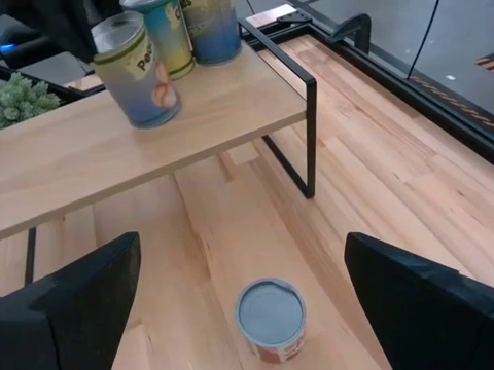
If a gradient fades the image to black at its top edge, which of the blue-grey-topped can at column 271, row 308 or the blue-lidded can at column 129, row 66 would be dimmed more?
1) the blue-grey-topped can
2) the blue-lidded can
2)
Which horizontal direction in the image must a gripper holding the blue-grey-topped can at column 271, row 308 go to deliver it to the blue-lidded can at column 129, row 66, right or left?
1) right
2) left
2)
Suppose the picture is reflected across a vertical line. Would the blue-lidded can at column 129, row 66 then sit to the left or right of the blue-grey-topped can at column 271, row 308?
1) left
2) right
2)
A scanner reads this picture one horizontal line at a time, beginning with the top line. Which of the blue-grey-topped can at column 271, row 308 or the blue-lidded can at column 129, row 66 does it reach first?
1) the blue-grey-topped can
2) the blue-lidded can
2)
